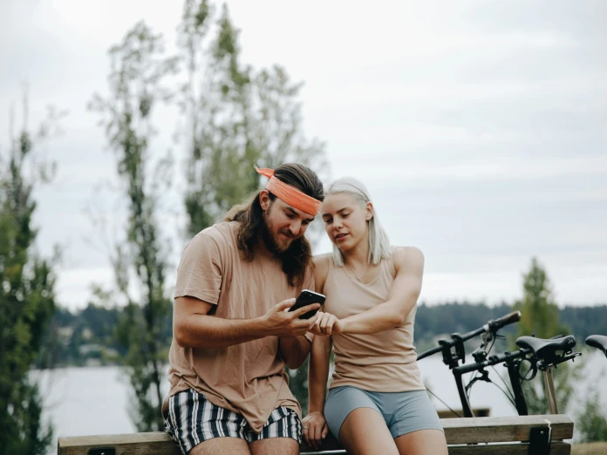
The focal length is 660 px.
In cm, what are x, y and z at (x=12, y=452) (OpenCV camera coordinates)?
(-598, 463, 1357)

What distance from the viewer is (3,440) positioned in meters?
13.5

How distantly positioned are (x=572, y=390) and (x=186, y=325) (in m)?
22.2

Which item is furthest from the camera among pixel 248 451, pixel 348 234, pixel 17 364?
pixel 17 364

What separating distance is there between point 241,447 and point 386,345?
0.93m

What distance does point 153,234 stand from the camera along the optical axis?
15.5 metres

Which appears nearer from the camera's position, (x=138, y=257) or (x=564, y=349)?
(x=564, y=349)

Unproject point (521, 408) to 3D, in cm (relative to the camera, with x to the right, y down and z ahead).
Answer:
(142, 118, 424)

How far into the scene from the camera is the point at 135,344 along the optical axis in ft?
50.1

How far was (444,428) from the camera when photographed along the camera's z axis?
11.4 ft

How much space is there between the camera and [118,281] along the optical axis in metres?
15.3

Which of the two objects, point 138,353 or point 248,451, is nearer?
point 248,451

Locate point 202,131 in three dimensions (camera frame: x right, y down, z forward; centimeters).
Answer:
(-248, -237, 1615)

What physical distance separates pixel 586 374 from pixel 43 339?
1830 cm

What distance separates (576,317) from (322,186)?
15.0 meters

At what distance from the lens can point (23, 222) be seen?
1486 centimetres

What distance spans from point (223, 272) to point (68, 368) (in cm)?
1344

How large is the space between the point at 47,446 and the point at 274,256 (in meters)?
13.1

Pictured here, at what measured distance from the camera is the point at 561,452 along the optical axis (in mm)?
3675

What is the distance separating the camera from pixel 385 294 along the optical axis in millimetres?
3493

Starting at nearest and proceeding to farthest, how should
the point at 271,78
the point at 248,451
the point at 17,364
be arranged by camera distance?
the point at 248,451 → the point at 17,364 → the point at 271,78

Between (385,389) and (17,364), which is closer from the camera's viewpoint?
(385,389)

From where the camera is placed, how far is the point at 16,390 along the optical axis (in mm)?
13907
